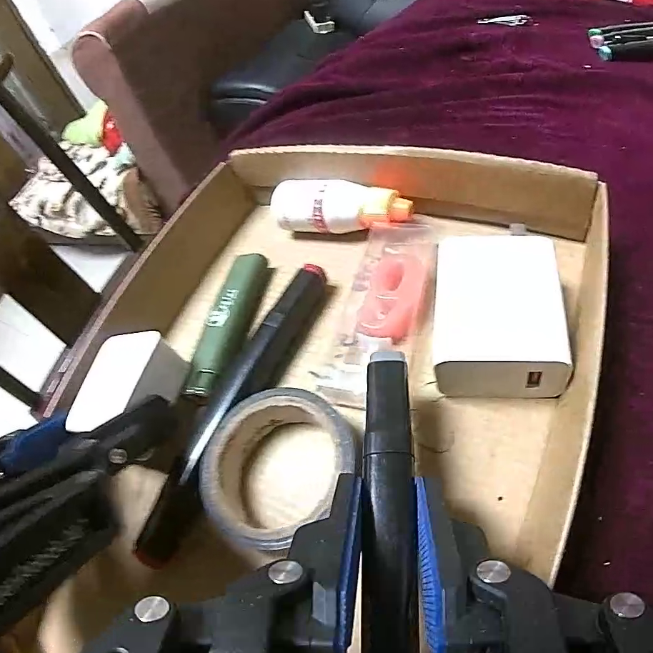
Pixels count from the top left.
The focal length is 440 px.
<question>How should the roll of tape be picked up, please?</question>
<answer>Grip it gently by the ring's wall.</answer>
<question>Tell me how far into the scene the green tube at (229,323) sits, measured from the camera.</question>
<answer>approx. 188 mm</answer>
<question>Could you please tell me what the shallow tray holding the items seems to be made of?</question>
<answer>It seems to be made of brown cardboard.</answer>
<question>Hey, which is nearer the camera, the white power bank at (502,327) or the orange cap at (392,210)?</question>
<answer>the white power bank</answer>
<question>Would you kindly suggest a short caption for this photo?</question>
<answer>Gripper holding a marker over assorted items</answer>
